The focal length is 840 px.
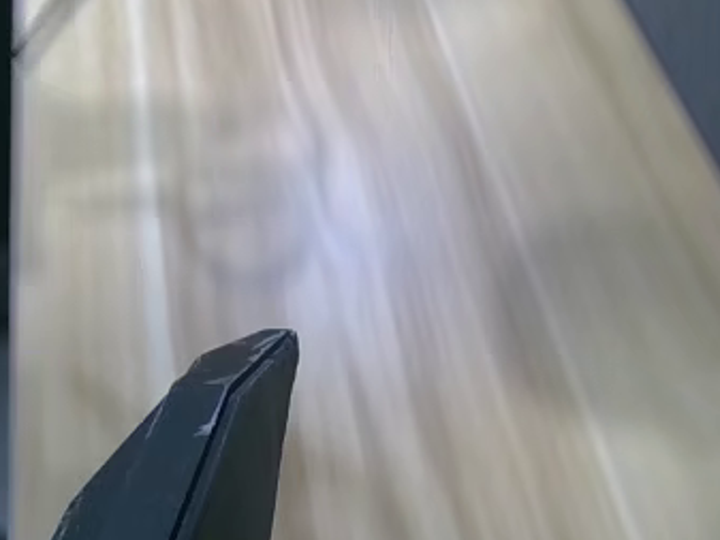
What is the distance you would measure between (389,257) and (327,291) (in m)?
0.03

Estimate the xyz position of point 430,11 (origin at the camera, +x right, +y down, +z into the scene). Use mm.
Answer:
(35, -126, 417)

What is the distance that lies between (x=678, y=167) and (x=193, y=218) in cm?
20.4

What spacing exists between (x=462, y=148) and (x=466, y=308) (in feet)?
0.27

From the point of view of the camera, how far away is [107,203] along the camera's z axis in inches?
13.52

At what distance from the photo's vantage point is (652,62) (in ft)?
1.29

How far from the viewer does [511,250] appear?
1.082 feet

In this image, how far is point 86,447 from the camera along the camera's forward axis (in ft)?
0.92

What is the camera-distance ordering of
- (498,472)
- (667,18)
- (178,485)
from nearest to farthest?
1. (178,485)
2. (498,472)
3. (667,18)

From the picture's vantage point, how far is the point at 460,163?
0.36 metres

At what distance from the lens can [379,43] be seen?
403 mm

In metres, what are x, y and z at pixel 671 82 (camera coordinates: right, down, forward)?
(0.143, -0.087, 0.377)

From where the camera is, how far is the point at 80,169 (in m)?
0.35

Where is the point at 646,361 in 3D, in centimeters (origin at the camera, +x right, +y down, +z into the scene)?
(10.5, 3.3, 29.7)

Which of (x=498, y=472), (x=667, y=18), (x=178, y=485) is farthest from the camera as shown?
(x=667, y=18)

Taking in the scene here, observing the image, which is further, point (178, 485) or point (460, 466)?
point (460, 466)

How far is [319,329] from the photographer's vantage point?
30.8 cm

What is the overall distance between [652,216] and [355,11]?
17.7 cm

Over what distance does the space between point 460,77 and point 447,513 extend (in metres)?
0.21

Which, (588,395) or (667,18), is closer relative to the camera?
(588,395)

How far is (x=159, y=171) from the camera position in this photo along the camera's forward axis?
35.4 cm
